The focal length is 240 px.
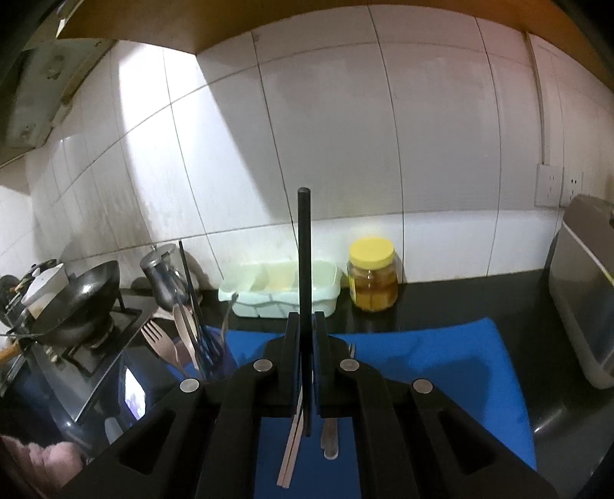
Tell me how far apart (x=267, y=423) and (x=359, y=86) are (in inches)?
19.61

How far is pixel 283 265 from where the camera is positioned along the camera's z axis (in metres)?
0.466

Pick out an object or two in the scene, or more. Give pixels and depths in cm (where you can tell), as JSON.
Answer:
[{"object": "purple-tinted glass", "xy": [214, 361]}, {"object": "yellow-lidded jar", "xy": [372, 275], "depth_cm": 36.0}, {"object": "pale green tray", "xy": [280, 292], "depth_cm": 39.1}, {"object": "blue mat", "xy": [441, 357], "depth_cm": 28.0}, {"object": "steel kettle", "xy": [163, 278], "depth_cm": 43.2}, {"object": "black chopstick", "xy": [304, 250]}]

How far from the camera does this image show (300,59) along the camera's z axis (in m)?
0.277

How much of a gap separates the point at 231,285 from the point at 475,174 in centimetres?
49.1

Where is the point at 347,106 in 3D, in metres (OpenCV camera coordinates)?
(0.062, -0.234, 0.309)

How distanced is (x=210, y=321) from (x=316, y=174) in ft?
1.175

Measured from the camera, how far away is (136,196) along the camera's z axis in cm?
46.4

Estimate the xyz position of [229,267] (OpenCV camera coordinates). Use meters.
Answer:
(-0.178, 0.023, 0.512)

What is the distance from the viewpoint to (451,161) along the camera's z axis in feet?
1.030

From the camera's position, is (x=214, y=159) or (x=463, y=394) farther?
(x=214, y=159)

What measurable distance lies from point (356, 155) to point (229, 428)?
378mm

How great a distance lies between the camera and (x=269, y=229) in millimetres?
445

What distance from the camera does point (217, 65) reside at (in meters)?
0.293

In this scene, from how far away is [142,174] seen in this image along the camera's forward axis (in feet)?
1.409

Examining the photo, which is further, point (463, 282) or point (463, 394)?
point (463, 282)

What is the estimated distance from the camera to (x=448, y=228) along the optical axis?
1.223 ft
